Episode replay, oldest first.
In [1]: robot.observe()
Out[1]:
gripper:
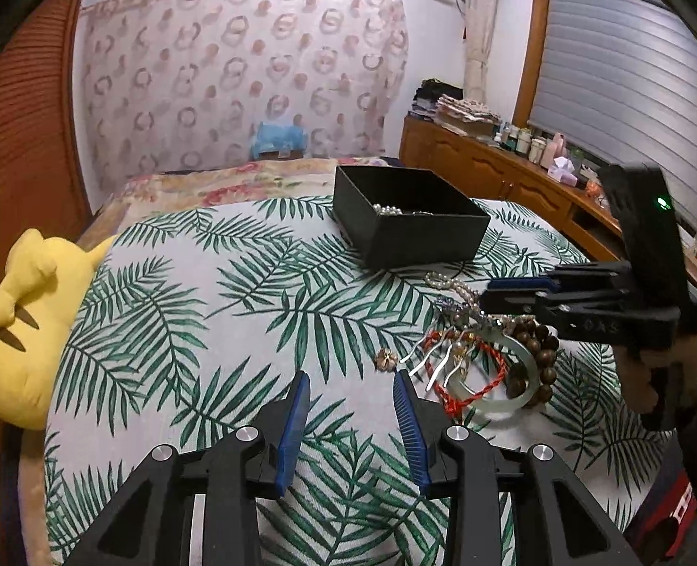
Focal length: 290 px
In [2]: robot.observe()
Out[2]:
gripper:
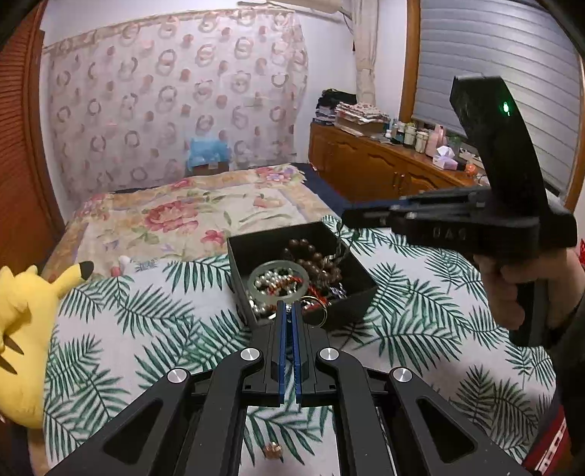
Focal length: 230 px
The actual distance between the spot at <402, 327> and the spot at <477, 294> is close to 0.182m.
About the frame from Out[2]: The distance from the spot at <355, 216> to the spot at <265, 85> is 2.017m.
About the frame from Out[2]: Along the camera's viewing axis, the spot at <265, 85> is 1.699m out.
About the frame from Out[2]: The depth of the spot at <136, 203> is 1.033m.
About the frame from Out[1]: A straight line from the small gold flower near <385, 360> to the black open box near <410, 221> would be 0.119m long.
